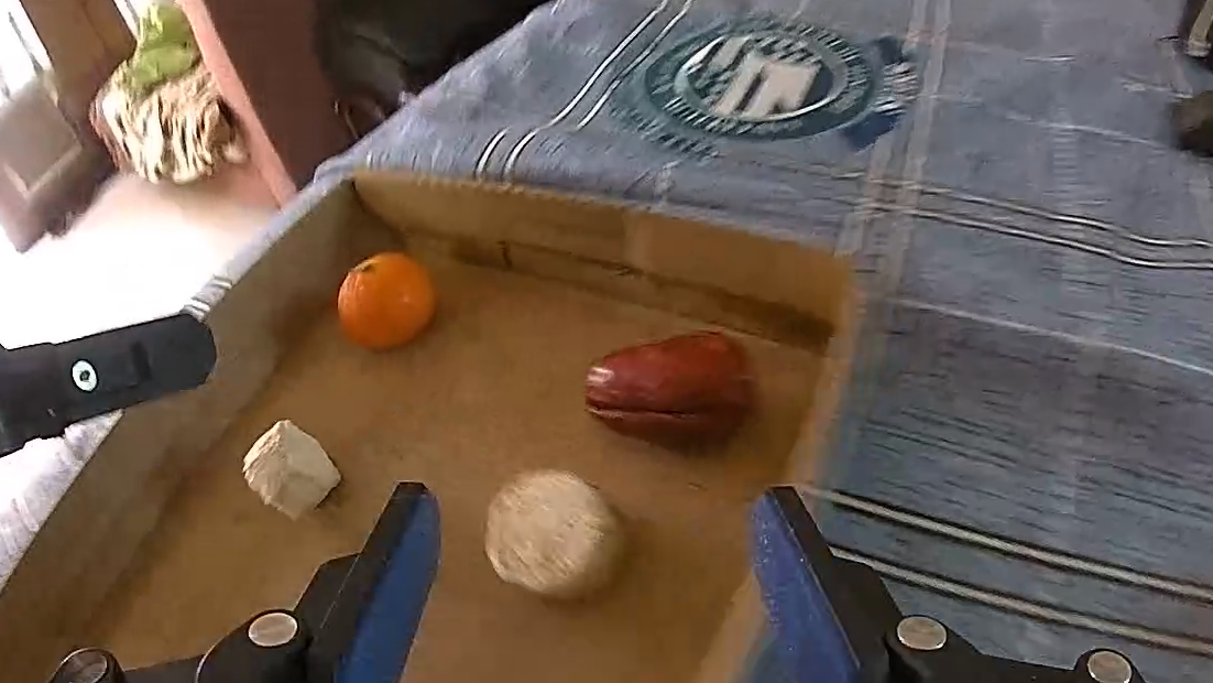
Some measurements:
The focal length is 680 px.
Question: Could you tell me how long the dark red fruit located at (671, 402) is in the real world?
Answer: around 47 mm

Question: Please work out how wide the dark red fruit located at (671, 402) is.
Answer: around 28 mm

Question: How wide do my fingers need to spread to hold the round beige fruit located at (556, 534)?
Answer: around 34 mm

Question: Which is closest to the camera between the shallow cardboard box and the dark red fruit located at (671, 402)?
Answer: the dark red fruit

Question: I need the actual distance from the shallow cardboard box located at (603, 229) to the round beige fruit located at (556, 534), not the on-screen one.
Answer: around 100 mm

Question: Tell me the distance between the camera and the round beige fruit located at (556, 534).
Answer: around 153 mm

